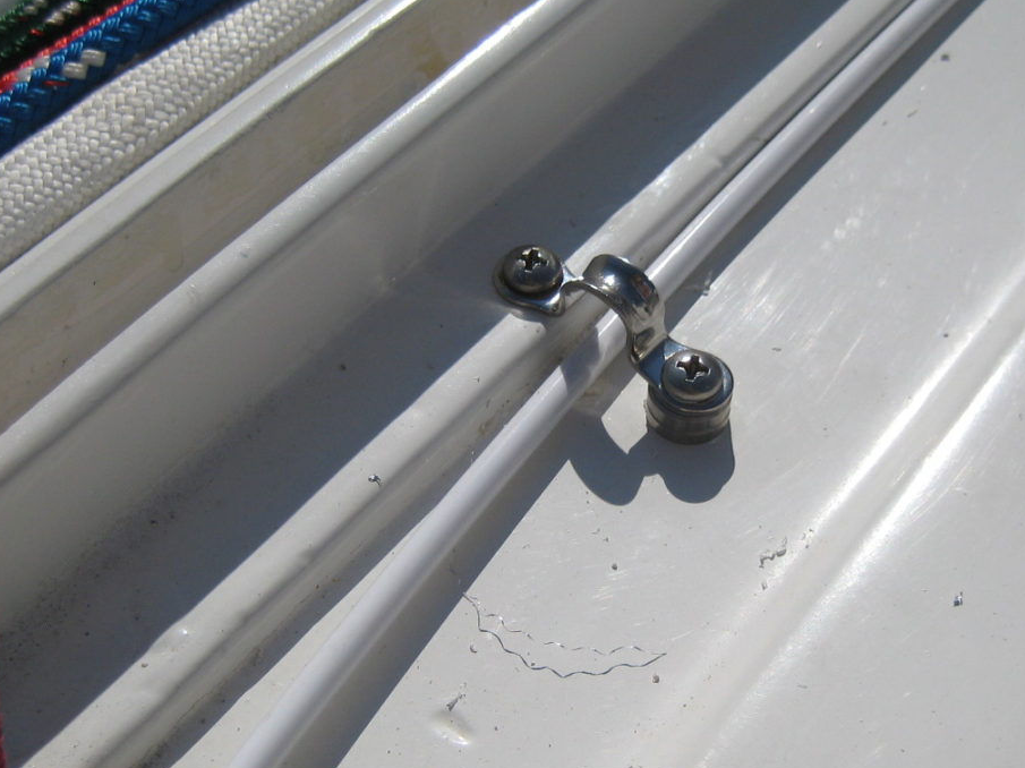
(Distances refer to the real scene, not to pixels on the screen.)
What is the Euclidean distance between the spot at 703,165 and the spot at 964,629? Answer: around 10.7 centimeters
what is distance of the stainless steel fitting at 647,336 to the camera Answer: around 25.8 centimeters
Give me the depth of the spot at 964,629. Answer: around 23.9 centimeters
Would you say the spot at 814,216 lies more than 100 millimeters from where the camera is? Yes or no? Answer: yes
